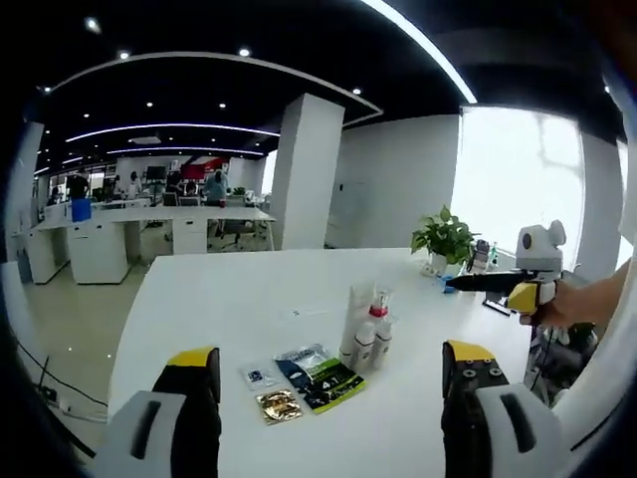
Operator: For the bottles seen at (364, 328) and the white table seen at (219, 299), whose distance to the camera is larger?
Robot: white table
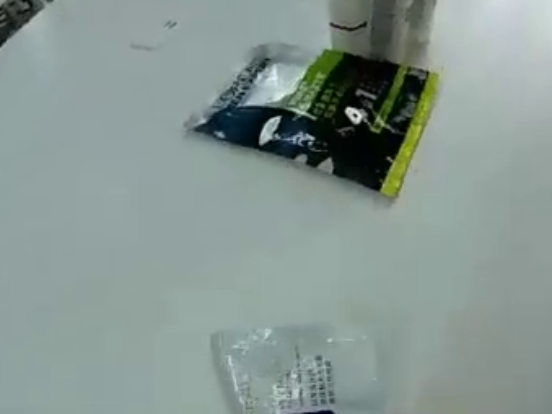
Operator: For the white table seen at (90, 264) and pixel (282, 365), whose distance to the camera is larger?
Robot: white table seen at (90, 264)
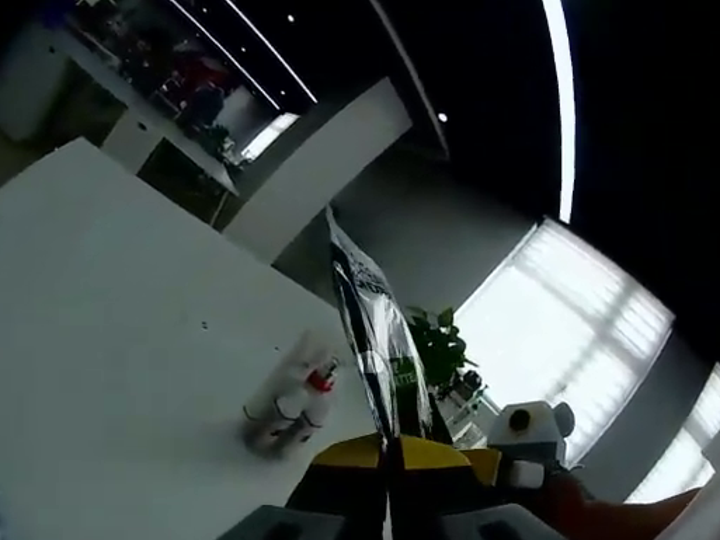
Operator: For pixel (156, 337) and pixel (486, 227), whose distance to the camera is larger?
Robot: pixel (486, 227)
